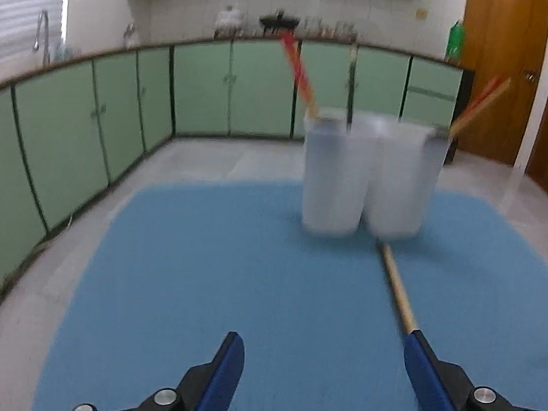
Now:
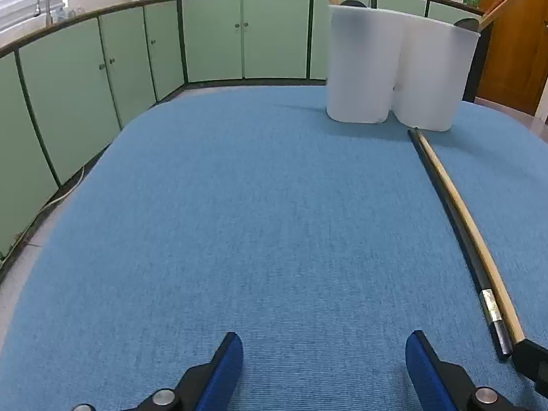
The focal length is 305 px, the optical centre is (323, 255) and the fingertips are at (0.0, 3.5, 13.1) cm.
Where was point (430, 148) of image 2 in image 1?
[393, 266]
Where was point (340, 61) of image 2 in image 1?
[315, 177]
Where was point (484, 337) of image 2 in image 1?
out of view
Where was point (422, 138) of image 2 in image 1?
[387, 253]
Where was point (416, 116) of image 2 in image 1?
[385, 222]
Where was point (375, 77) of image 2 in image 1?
[346, 193]
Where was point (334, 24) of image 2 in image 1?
[310, 140]
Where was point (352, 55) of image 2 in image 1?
[326, 173]
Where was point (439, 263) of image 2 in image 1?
[391, 388]
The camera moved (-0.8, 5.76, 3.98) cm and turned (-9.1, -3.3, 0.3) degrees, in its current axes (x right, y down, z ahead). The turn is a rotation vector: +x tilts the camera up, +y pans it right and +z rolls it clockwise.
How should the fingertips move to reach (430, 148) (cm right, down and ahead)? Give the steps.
In image 1: (393, 266)
Lens distortion: too large to triangulate
Estimated depth ≈ 24.8 cm
Right of the camera ≈ 9.5 cm
Down from the camera ≈ -9.5 cm
Offset = (right, down, depth) - fingertips = (9.5, -9.5, 24.8) - (0.0, 3.5, 13.1) = (9.5, -13.0, 11.7) cm
Would closing now pinch that exact spot? no
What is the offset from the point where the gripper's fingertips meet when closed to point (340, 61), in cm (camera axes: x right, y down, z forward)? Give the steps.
In image 1: (315, 177)
Lens distortion: too large to triangulate
Estimated depth ≈ 23.7 cm
Right of the camera ≈ 1.5 cm
Down from the camera ≈ -17.7 cm
Offset = (right, down, depth) - fingertips = (1.5, -17.7, 23.7) - (0.0, 3.5, 13.1) = (1.5, -21.2, 10.6) cm
Would closing now pinch that exact spot? no
